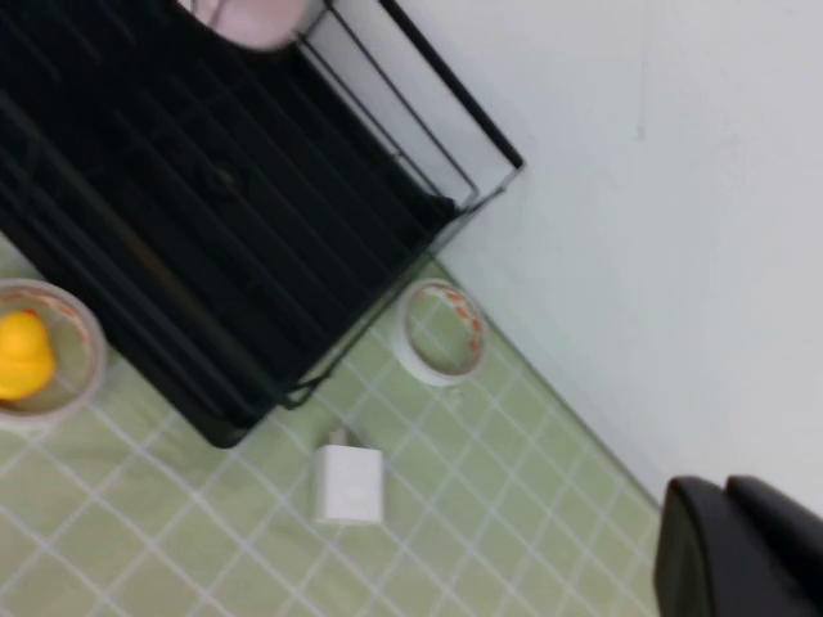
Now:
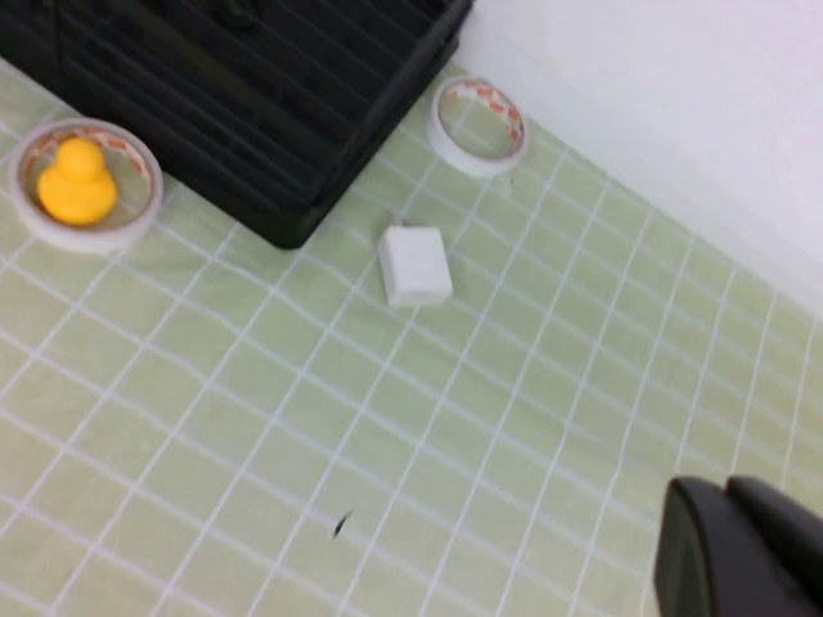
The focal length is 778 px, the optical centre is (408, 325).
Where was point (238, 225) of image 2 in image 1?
[175, 414]
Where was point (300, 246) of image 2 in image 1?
[234, 445]
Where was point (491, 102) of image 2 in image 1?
[458, 306]
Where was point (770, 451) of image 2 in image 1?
out of view
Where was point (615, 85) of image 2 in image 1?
[579, 326]
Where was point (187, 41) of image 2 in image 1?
[168, 213]
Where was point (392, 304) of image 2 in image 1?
[317, 522]
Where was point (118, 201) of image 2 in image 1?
[54, 376]
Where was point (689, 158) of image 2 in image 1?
[634, 408]
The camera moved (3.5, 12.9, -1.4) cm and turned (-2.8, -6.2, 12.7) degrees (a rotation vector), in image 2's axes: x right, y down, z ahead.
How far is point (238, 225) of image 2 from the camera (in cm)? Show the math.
In image 1: (175, 414)
Lens distortion: small
Corrected for the turn = (175, 414) rotated by (2.8, 6.2, -12.7) degrees = (285, 413)
Disparity in y = 413 − 225 = 188 px
Pixels from centre = 413 − 325 = 88 px
Depth = (focal length × move down − pixels from centre × move ahead) ÷ disparity = (778 × 12.9 − 88 × (-1.4)) ÷ 188 = (10036.2 − (-123.2)) ÷ 188 = 10159.4 ÷ 188 = 54.0 cm
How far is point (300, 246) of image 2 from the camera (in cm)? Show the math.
In image 1: (234, 445)
Lens distortion: small
Corrected for the turn = (234, 445) rotated by (2.8, 6.2, -12.7) degrees = (346, 430)
Disparity in y = 430 − 246 = 184 px
Pixels from centre = 430 − 325 = 105 px
Depth = (focal length × move down − pixels from centre × move ahead) ÷ disparity = (778 × 12.9 − 105 × (-1.4)) ÷ 184 = (10036.2 − (-147)) ÷ 184 = 10183.2 ÷ 184 = 55.3 cm
